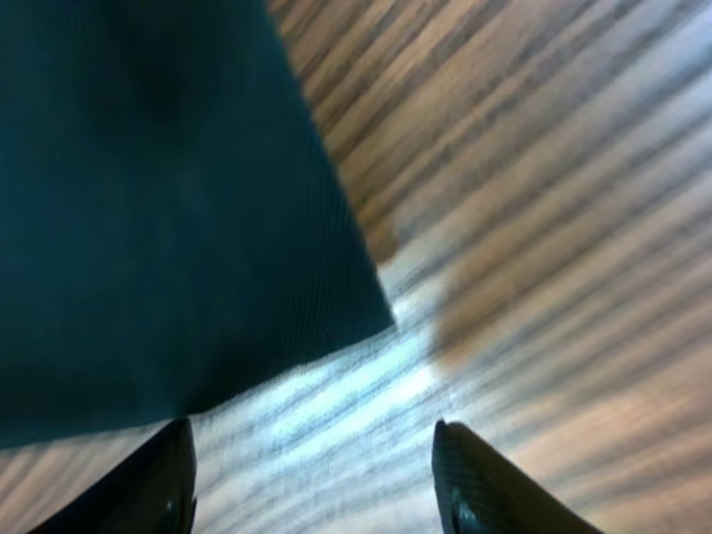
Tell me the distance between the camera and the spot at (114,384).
about 116 mm

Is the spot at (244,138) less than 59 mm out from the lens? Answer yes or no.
no

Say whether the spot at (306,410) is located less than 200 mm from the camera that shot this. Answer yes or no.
yes

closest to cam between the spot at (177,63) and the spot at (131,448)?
the spot at (177,63)

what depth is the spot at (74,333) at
about 110 mm

